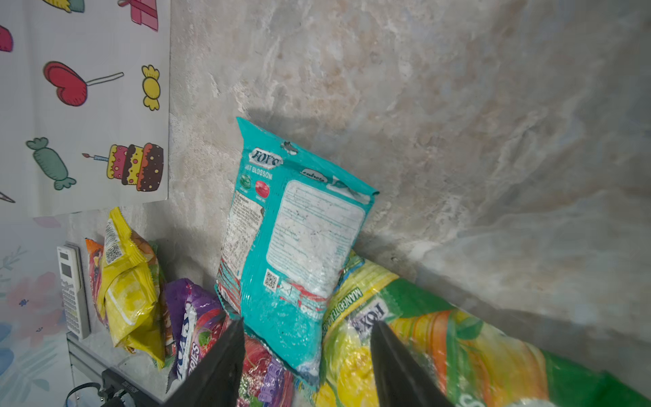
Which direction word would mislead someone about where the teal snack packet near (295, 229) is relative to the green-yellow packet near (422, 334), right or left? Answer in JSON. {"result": "right"}
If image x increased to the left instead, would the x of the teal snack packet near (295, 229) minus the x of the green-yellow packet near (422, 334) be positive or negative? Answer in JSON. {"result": "positive"}
